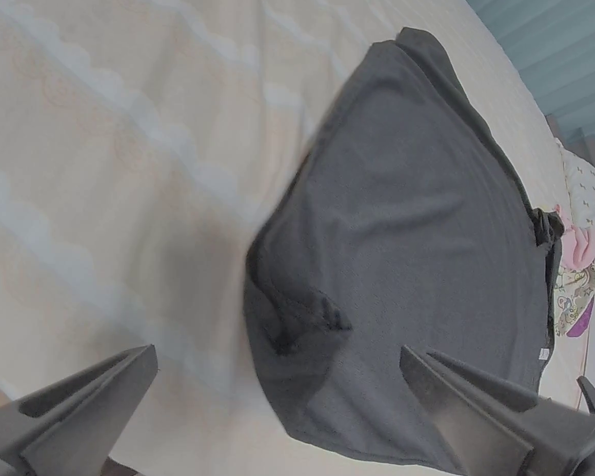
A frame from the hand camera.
Q: The spot at pixel [374, 226] vs the spot at pixel [390, 64], which is nearer the lens?
Options: the spot at pixel [374, 226] | the spot at pixel [390, 64]
A: the spot at pixel [374, 226]
Q: The spot at pixel [318, 135] vs the spot at pixel [517, 259], which is nearer the lens?
Options: the spot at pixel [318, 135] | the spot at pixel [517, 259]
A: the spot at pixel [318, 135]
Q: The spot at pixel [185, 9] vs the spot at pixel [277, 5], which is nearer the lens?
Options: the spot at pixel [277, 5] | the spot at pixel [185, 9]
A: the spot at pixel [185, 9]
Q: is the spot at pixel [381, 311] further away than 8 centimeters from cam
Options: Yes | No
A: Yes
Q: Please determine how far apart the spot at pixel [517, 259] and the spot at pixel [374, 226] are.
Options: 32 centimeters | 20 centimeters | 50 centimeters | 13 centimeters
A: 32 centimeters
